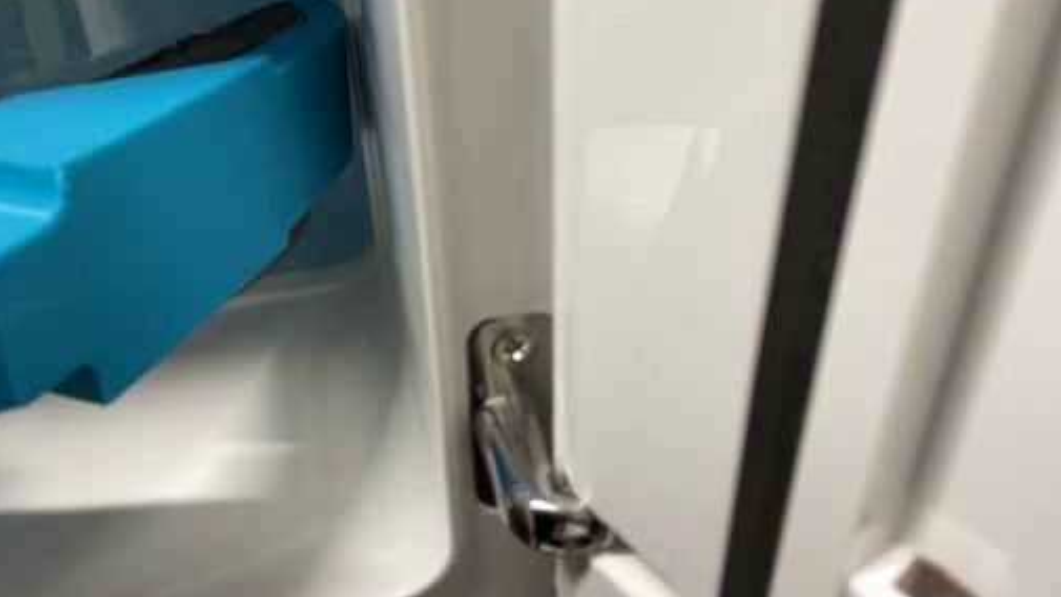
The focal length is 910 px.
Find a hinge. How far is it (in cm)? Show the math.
Position in the image: (534, 499)
Opposite edges: (492, 321), (558, 553)
Size in the image = sqrt((558 - 492)^2 + (553 - 321)^2) = 241 px
Real size ≈ 2.9 cm
Distance from the camera = focal length * real size / size in the image = 910 * 2.9 / 241 = 11.0 cm
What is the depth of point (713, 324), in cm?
8.2
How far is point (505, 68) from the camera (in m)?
0.096
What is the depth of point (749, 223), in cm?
7.4
